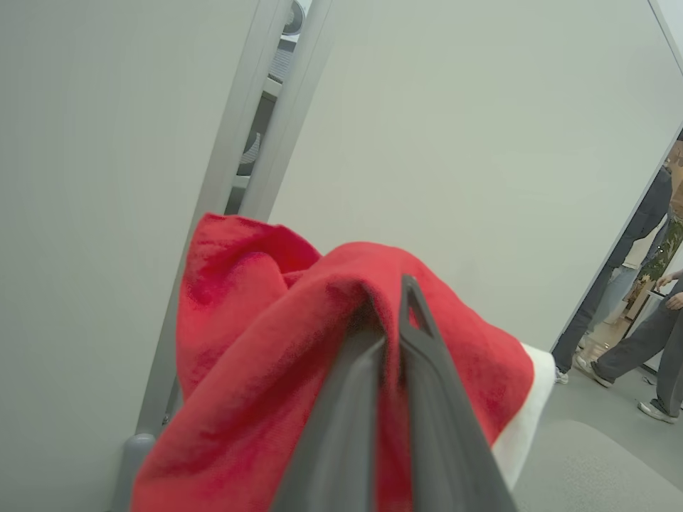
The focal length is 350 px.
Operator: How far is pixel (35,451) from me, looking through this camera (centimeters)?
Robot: The depth of pixel (35,451) is 47.2 cm.
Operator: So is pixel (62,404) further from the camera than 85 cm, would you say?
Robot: No.
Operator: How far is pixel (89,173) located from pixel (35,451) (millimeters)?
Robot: The distance from pixel (89,173) to pixel (35,451) is 375 mm.
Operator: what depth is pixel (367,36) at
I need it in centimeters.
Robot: In this image, the depth of pixel (367,36) is roughly 43.1 cm.
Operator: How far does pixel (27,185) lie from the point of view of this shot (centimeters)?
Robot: Pixel (27,185) sits 36.9 cm from the camera.
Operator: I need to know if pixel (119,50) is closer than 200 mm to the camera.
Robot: No.
